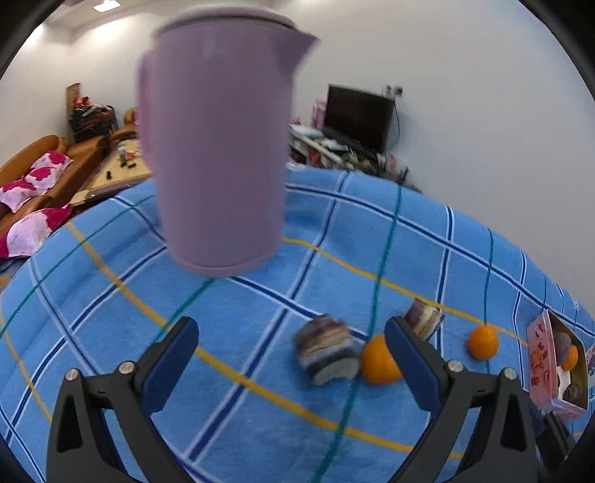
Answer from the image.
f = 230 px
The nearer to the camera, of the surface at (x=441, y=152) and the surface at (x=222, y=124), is the surface at (x=222, y=124).
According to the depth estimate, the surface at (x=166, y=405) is 0.117 metres from the camera.
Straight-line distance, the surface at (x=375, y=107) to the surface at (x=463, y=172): 0.782 metres.
